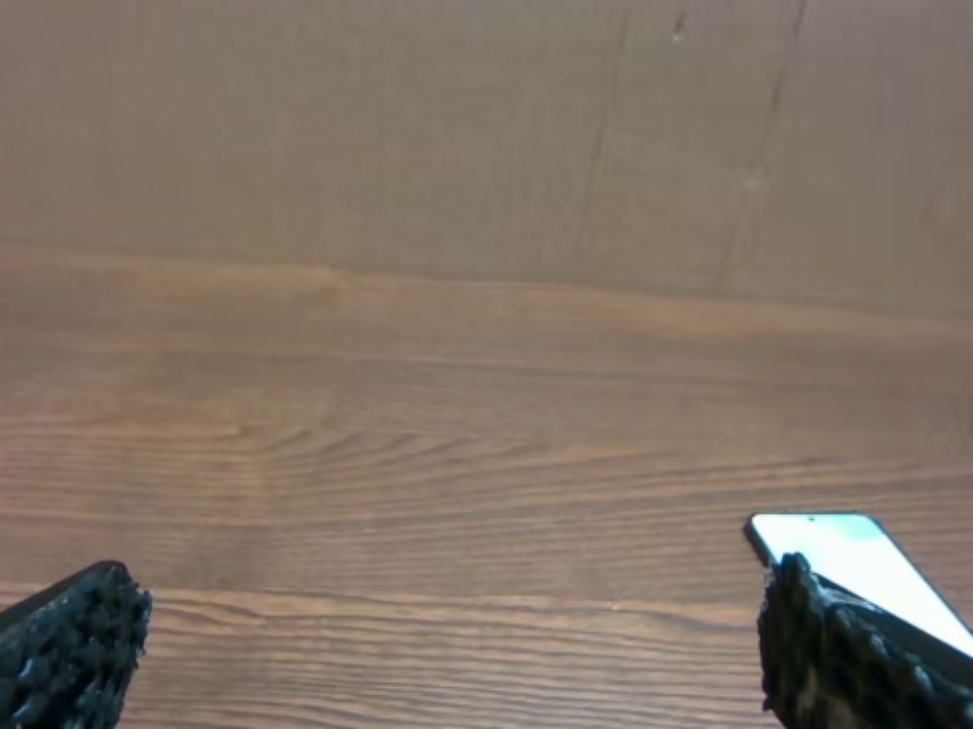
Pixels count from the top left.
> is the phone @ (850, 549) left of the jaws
No
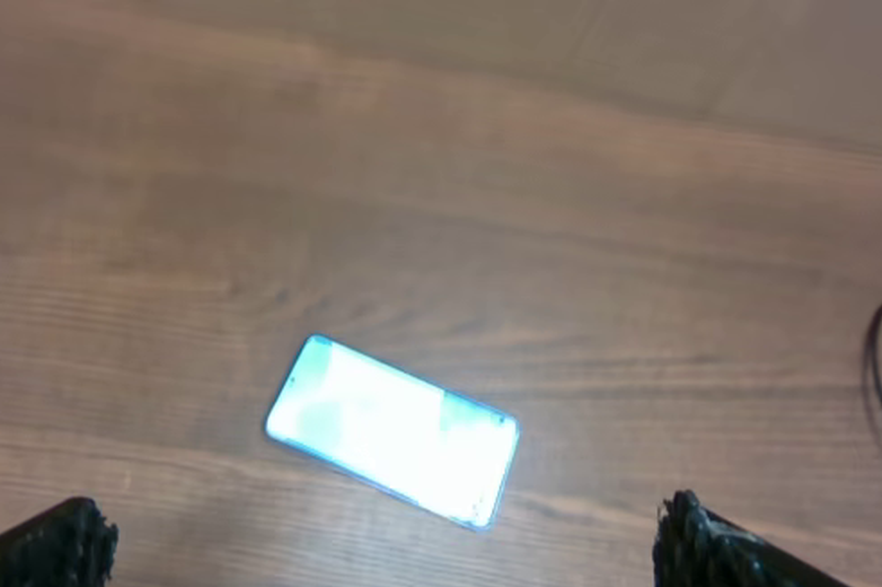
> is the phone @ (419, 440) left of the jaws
No
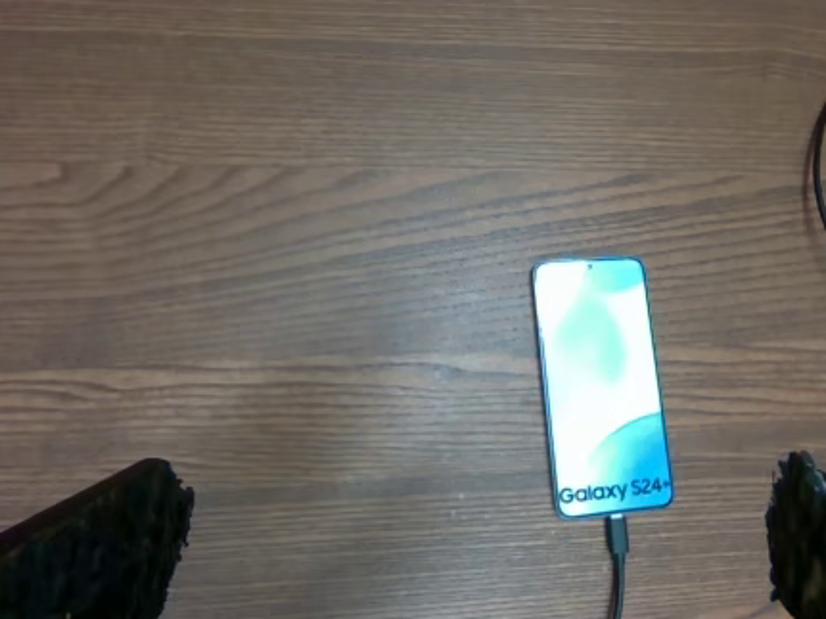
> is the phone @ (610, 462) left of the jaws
No
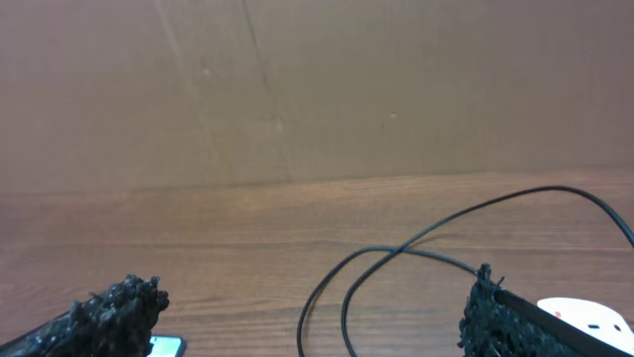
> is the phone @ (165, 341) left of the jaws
Yes
